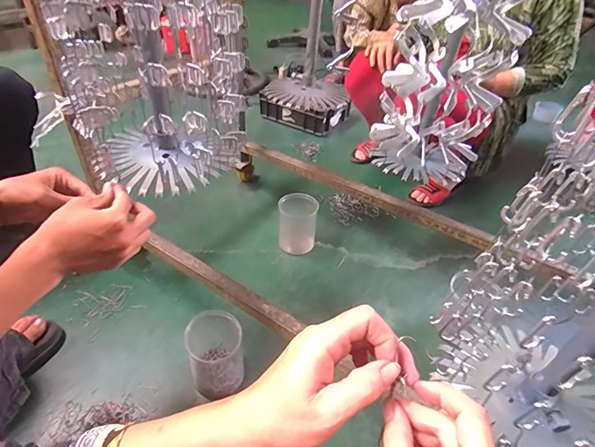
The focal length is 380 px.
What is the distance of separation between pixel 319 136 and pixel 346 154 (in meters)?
0.196

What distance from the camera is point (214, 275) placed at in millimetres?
746

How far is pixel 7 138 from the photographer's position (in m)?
1.020

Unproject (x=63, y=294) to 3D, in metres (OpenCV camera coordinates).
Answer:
(-0.561, 0.169, 0.916)

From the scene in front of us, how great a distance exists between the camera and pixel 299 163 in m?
1.142

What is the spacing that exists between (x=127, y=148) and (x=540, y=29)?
117.0cm

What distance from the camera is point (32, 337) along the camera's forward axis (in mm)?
779

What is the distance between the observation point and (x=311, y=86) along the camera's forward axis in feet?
3.126

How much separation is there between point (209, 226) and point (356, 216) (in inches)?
17.95

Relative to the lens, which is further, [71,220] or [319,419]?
[71,220]

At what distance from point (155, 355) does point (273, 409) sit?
0.651 meters

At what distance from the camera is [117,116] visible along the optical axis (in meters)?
0.610

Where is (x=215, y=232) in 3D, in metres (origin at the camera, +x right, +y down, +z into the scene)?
(-0.233, 0.026, 1.083)

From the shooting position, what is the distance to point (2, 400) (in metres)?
0.480

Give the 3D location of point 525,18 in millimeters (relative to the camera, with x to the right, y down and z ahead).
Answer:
(649, -584, 1088)

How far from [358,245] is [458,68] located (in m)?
0.572

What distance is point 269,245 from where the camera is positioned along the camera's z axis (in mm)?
1075

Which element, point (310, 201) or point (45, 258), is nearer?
point (45, 258)

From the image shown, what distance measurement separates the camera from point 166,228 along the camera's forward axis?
3.651 ft

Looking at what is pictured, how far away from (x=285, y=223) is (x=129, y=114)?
484 millimetres

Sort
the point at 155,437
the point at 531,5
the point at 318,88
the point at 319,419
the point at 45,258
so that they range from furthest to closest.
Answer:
the point at 531,5
the point at 318,88
the point at 45,258
the point at 155,437
the point at 319,419

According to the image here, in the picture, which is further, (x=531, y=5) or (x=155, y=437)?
(x=531, y=5)

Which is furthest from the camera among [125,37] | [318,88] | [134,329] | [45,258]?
[318,88]
